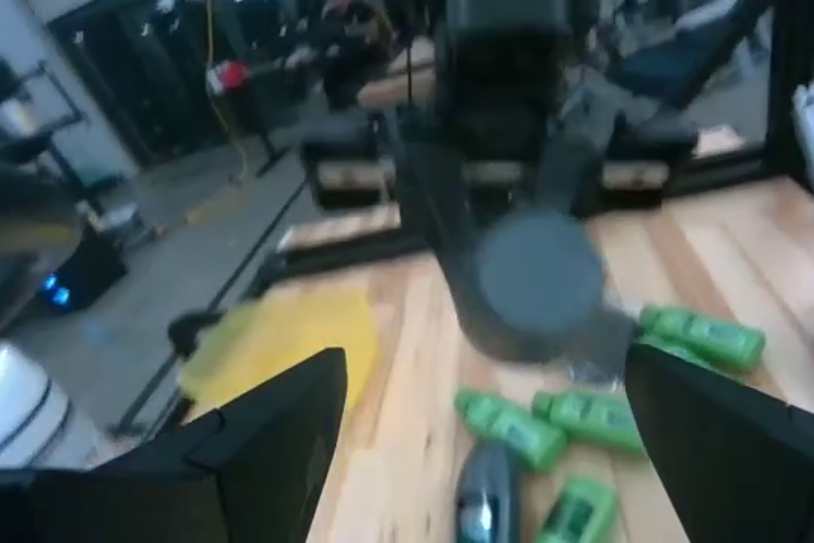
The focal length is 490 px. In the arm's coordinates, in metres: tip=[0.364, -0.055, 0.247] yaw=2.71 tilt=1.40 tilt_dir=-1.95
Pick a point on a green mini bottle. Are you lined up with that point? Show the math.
Green mini bottle: at (499, 421)
Going straight down, the gripper lands: below the image
Gap right in the image: about -0.032 m
Gap up in the image: about 0.193 m
Image right, in the arm's axes = (cos(yaw), sin(yaw)) = (cos(2.71), sin(2.71)) = (-0.908, 0.418)
Image up, in the arm's axes = (-sin(yaw), cos(yaw)) = (-0.418, -0.908)
Move = gap right * image right + gap up * image up = -0.032 * (-0.908, 0.418) + 0.193 * (-0.418, -0.908) = (-0.052, -0.189) m
Target = tip + move = (0.364, -0.055) + (-0.052, -0.189) = (0.312, -0.244) m
Distance to move = sqrt((-0.052)^2 + (-0.189)^2) = 0.196 m
Lined up (within 0.02 m)? 0.196 >= 0.02, so no
